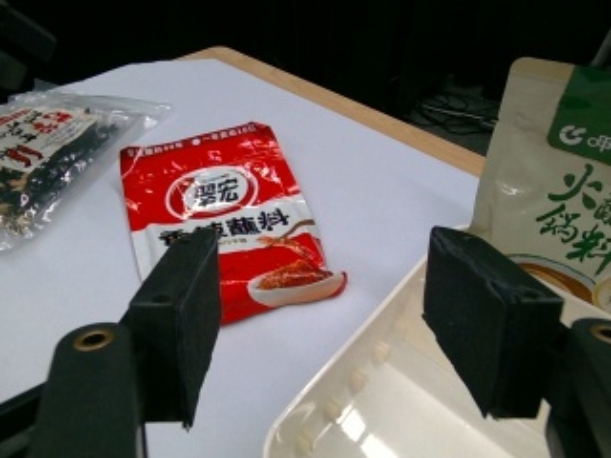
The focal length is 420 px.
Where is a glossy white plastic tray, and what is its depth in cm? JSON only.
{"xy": [384, 405], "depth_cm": 25.2}
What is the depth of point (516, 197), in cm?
26.3
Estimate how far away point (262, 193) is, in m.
0.391
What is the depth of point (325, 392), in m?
0.225
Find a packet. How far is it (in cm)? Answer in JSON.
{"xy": [210, 180], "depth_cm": 39.9}
